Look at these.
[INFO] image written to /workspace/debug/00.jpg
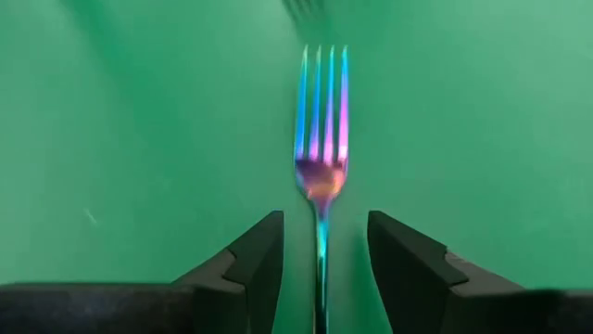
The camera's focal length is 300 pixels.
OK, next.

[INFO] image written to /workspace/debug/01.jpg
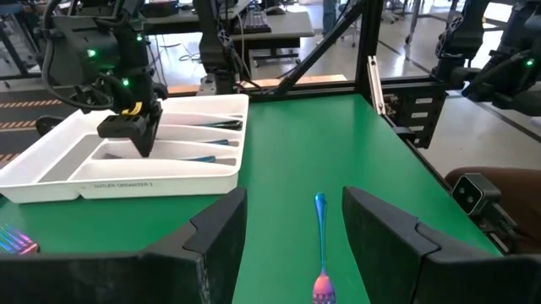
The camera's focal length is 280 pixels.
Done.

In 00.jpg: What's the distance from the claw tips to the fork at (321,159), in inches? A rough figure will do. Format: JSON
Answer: {"result_in": 1}
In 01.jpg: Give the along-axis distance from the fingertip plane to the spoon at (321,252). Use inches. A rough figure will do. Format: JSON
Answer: {"result_in": 7}
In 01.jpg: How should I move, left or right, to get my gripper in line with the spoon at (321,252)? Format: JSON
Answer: {"result": "right"}
